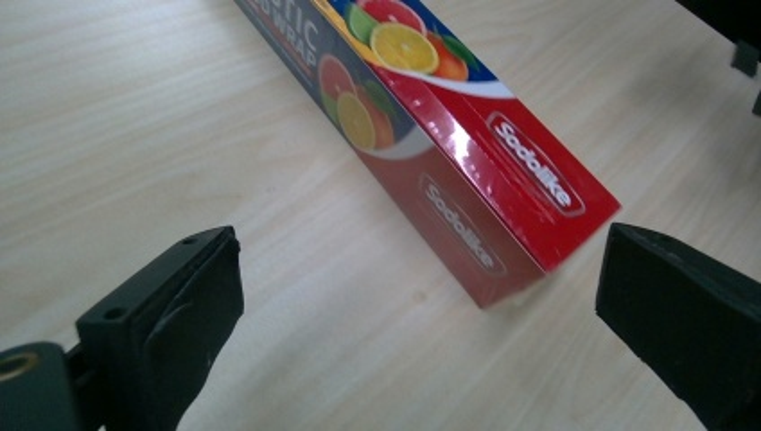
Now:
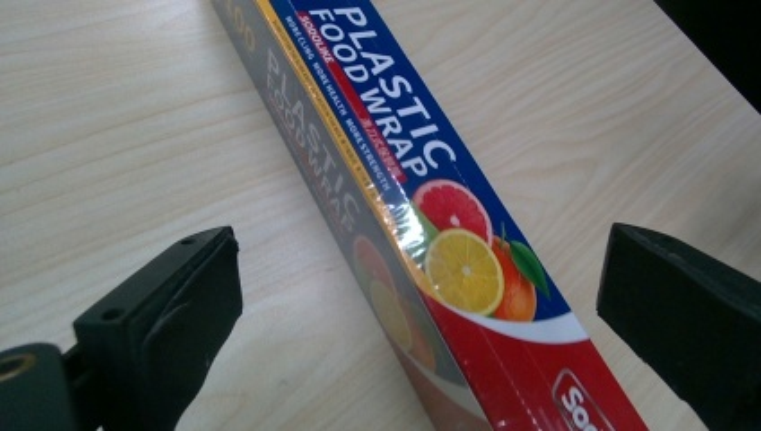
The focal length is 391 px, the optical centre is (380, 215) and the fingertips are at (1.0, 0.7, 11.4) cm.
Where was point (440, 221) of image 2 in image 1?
[380, 16]
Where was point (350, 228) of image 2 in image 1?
[314, 61]
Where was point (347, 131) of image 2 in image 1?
out of view
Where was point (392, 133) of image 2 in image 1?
out of view
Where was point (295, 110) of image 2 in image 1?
out of view
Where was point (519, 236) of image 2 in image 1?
[449, 33]
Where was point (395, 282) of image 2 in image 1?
[353, 76]
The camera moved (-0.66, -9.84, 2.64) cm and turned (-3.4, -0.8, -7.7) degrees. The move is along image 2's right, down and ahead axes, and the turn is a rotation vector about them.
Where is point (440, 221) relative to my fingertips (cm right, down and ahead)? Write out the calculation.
Match in image 1: (380, 16)
Lens distortion: small
Without the rotation = (380, 16) rotated by (3.4, 0.8, 7.7) degrees = (415, -12)
Shift in y = -12 - 221 = -233 px
Pixels from centre = -12 - 215 = -227 px
Depth = (focal length * move down - pixels from centre * move ahead) / shift = (391 * (-9.84) - (-227) * 2.64) / (-233) = (-3847.44 - (-599.28)) / (-233) = -3248.16 / (-233) = 13.9 cm
Right of the camera = (x - centre x) * depth / focal length = (440 - 380) * 13.9 / 391 = 2.1 cm
Down from the camera = (y - centre y) * depth / focal length = (221 - 215) * 13.9 / 391 = 0.2 cm
Offset = (right, down, depth) - fingertips = (2.1, 0.2, 13.9) - (1.0, 0.7, 11.4) = (1.1, -0.5, 2.5) cm
If I closed now, would that point be between the fingertips? no
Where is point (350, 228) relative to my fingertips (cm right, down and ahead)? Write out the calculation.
Match in image 1: (314, 61)
Lens distortion: small
Without the rotation = (314, 61) rotated by (3.4, 0.8, 7.7) degrees = (341, 27)
Shift in y = 27 - 228 = -201 px
Pixels from centre = 27 - 215 = -188 px
Depth = (focal length * move down - pixels from centre * move ahead) / shift = (391 * (-9.84) - (-188) * 2.64) / (-201) = (-3847.44 - (-496.32)) / (-201) = -3351.12 / (-201) = 16.7 cm
Right of the camera = (x - centre x) * depth / focal length = (350 - 380) * 16.7 / 391 = -1.3 cm
Down from the camera = (y - centre y) * depth / focal length = (228 - 215) * 16.7 / 391 = 0.6 cm
Offset = (right, down, depth) - fingertips = (-1.3, 0.6, 16.7) - (1.0, 0.7, 11.4) = (-2.3, -0.1, 5.3) cm
If I closed now, would that point be between the fingertips? no
